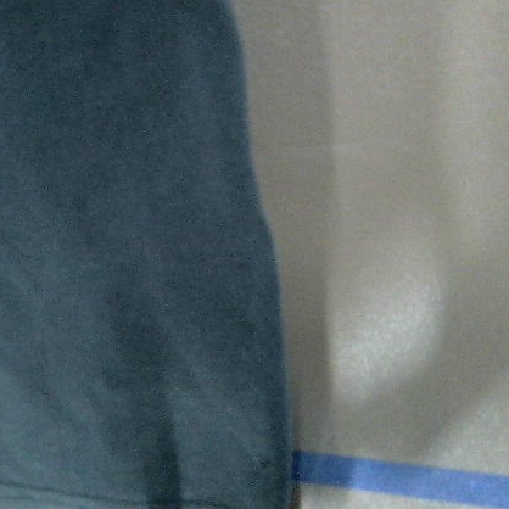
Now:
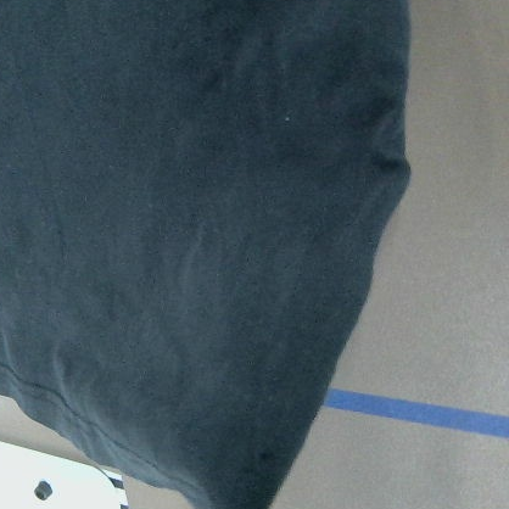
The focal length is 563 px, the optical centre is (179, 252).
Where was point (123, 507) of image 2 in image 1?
out of view
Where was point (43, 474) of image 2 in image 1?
out of view
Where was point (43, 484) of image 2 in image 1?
out of view
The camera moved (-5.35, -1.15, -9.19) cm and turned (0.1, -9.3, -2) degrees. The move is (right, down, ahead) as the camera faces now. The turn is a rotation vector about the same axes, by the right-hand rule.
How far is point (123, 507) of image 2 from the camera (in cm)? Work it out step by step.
Same point in image 1: out of view, so can't triangulate
Depth by eye ≈ 33.3 cm
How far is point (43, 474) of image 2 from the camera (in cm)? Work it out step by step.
Same point in image 1: out of view, so can't triangulate
Depth by eye ≈ 34.4 cm
